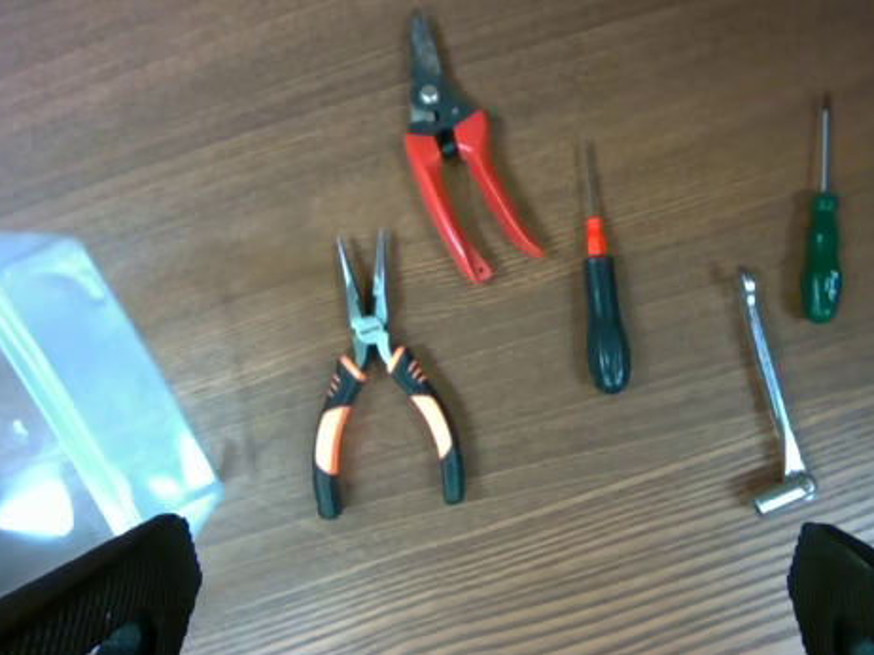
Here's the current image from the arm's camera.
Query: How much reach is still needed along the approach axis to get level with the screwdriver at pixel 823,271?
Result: 24 cm.
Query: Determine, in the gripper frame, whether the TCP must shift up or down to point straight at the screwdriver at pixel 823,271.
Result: Down.
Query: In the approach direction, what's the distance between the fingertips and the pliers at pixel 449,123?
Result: 31 cm.
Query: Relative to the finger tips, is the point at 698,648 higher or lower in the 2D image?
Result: Lower.
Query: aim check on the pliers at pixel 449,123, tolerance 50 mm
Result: Yes.
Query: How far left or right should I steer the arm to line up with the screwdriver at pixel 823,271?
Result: 18 cm to the right.
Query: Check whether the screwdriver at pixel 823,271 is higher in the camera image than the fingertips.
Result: Yes.
